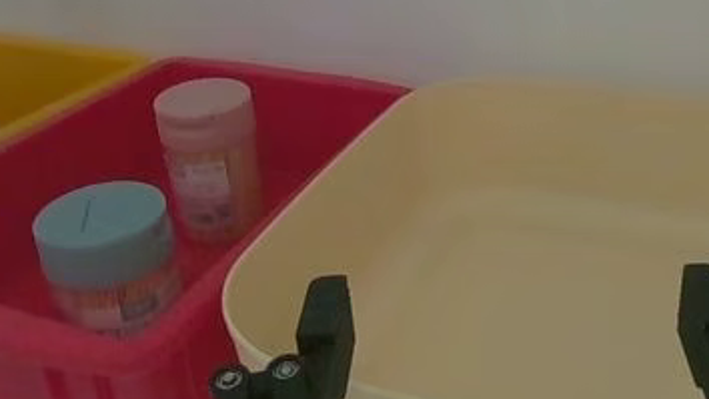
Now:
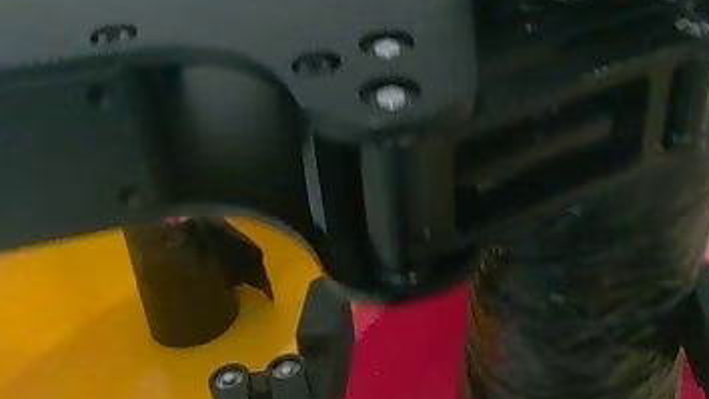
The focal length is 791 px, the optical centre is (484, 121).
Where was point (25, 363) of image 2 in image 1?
out of view
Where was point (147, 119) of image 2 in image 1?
out of view
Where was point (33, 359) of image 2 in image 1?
out of view
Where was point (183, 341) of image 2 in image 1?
out of view
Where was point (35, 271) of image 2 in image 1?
out of view
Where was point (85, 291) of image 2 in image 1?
out of view
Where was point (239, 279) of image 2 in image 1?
out of view
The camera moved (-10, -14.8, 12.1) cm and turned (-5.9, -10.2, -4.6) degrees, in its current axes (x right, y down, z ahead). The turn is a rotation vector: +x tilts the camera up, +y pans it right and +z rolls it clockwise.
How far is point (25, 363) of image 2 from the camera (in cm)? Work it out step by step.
Match in image 1: out of view, so can't triangulate
Estimated depth ≈ 40.5 cm
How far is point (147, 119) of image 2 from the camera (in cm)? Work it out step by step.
Match in image 1: out of view, so can't triangulate
Estimated depth ≈ 10.5 cm
